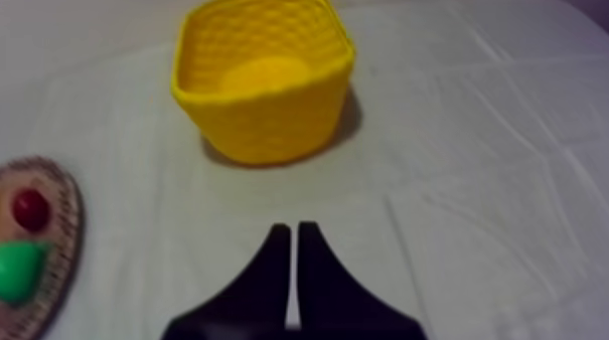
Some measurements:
**how much behind the point at x=538, y=218 is the basket at x=262, y=73
No need to be exact. Write numbers in words.**
Eighteen centimetres.

**Between the point at x=302, y=97 and the point at x=442, y=45, which is nearer the lens?**
The point at x=302, y=97.

**Can you see whether the point at x=170, y=283 or the point at x=409, y=52 is farther from the camera?**
The point at x=409, y=52.

**Of the point at x=362, y=188 and the point at x=221, y=53, which lies nearer to the camera?**
The point at x=362, y=188.

**Not the pixel distance, the real one: how far is the point at x=221, y=53 from the basket at x=262, y=73? No need to be exact. Write numbers in words.**
Six centimetres.

